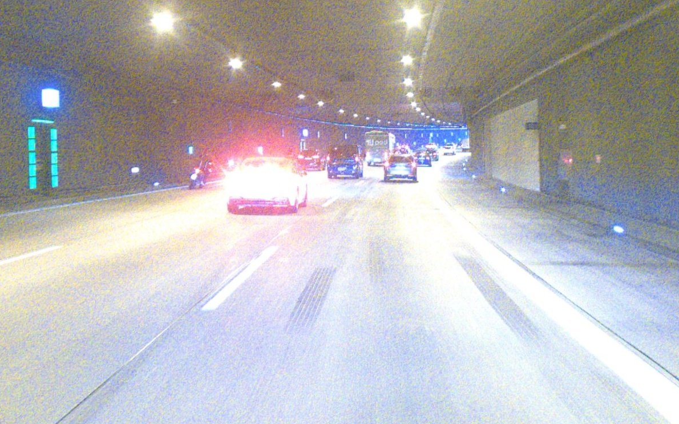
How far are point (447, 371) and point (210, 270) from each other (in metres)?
6.22

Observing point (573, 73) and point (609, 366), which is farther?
point (573, 73)

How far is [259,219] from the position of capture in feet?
70.0

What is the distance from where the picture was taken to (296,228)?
1882 cm

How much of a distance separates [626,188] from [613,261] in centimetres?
789

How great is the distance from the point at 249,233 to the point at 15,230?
4.39m

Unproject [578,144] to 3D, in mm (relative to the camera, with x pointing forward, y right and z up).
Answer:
(26129, 6863, 1861)

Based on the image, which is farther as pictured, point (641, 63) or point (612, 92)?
point (612, 92)

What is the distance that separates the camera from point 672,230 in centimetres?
1686

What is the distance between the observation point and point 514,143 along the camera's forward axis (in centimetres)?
4047

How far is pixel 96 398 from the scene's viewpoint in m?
5.90

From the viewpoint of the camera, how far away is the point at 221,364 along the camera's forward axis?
6740mm

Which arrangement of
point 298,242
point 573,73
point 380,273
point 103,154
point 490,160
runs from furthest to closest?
point 490,160 → point 103,154 → point 573,73 → point 298,242 → point 380,273

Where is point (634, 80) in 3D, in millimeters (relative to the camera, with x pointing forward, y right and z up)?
(19744, 6454, 2725)

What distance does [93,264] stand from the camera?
12.8 m

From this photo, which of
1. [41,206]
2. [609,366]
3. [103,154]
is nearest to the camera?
[609,366]

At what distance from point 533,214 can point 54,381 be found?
19159mm

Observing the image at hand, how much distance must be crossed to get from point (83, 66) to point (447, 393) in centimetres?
2897

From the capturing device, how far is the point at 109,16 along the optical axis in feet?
79.6

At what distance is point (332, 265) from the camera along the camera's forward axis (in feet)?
42.0

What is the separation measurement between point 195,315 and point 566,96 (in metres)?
21.1

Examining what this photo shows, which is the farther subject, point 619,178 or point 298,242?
point 619,178

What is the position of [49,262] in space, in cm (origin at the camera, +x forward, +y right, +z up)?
(1296, -398, -65)
